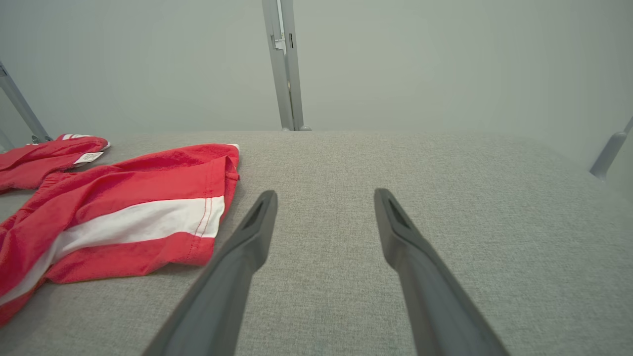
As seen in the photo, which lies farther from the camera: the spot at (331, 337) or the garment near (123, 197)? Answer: The garment near (123, 197) sits farther back.
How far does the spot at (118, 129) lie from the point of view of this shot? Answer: Somewhere near 87.3 centimetres.
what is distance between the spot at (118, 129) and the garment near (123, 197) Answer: The distance is about 86.1 centimetres.
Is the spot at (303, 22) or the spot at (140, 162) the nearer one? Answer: It looks like the spot at (140, 162) is nearer.
